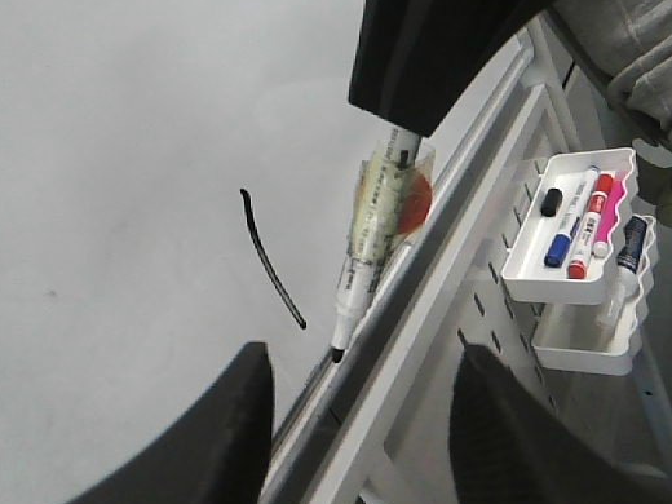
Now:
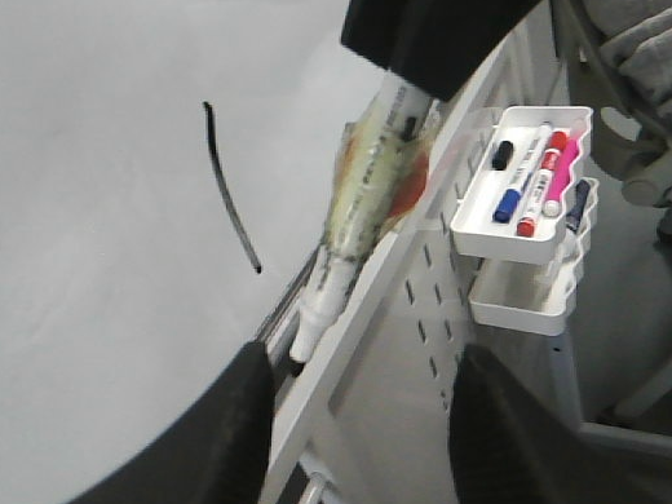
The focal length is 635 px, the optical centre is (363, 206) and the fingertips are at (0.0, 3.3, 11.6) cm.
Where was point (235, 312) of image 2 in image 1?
[285, 364]
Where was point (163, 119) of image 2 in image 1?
[208, 206]
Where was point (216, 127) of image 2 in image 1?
[253, 209]
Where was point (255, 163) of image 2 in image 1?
[291, 235]
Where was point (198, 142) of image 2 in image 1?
[239, 223]
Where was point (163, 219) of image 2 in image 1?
[213, 288]
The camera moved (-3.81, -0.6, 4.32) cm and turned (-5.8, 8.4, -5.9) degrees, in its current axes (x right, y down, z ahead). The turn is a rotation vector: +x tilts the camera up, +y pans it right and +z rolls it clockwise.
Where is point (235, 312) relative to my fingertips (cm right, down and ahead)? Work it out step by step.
In image 1: (285, 364)
Lens distortion: small
With the camera's turn undone = (285, 364) rotated by (5.8, -8.4, 5.9) degrees = (178, 287)
Disparity in x = 178 - 235 = -57 px
Pixels from centre = 178 - 363 = -185 px
Depth = (focal length * move right - pixels from centre * move ahead) / disparity = (635 * (-3.81) - (-185) * 4.32) / (-57) = (-2419.35 - (-799.2)) / (-57) = -1620.15 / (-57) = 28.4 cm
Right of the camera = (x - centre x) * depth / focal length = (235 - 363) * 28.4 / 635 = -5.7 cm
Down from the camera = (y - centre y) * depth / focal length = (312 - 206) * 28.4 / 635 = 4.7 cm
Offset = (right, down, depth) - fingertips = (-5.7, 4.7, 28.4) - (0.0, 3.3, 11.6) = (-5.7, 1.4, 16.8) cm
Would the fingertips close on that exact spot? no
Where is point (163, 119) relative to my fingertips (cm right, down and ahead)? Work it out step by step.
In image 1: (208, 206)
Lens distortion: small
With the camera's turn undone = (208, 206) rotated by (5.8, -8.4, 5.9) degrees = (108, 118)
Disparity in x = 108 - 163 = -55 px
Pixels from centre = 108 - 363 = -255 px
Depth = (focal length * move right - pixels from centre * move ahead) / disparity = (635 * (-3.81) - (-255) * 4.32) / (-55) = (-2419.35 - (-1101.6)) / (-55) = -1317.75 / (-55) = 24.0 cm
Right of the camera = (x - centre x) * depth / focal length = (163 - 363) * 24.0 / 635 = -7.6 cm
Down from the camera = (y - centre y) * depth / focal length = (119 - 206) * 24.0 / 635 = -3.3 cm
Offset = (right, down, depth) - fingertips = (-7.6, -3.3, 24.0) - (0.0, 3.3, 11.6) = (-7.6, -6.6, 12.4) cm
Would the fingertips close on that exact spot? no
